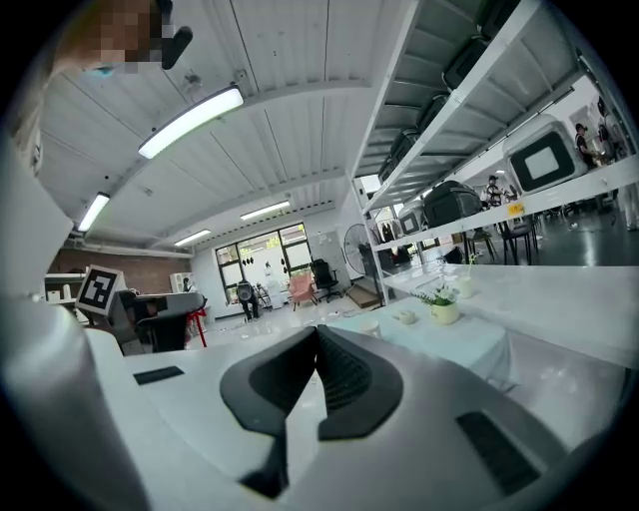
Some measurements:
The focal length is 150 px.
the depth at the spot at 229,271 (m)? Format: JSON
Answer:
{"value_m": 4.55}
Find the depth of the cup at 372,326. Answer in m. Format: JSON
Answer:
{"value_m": 0.51}
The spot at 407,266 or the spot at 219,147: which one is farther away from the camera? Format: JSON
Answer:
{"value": "spot at 407,266"}
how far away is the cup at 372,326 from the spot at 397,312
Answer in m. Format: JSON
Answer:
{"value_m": 0.32}
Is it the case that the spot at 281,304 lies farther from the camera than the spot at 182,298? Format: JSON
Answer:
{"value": true}
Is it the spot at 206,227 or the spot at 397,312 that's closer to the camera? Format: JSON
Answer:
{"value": "spot at 397,312"}
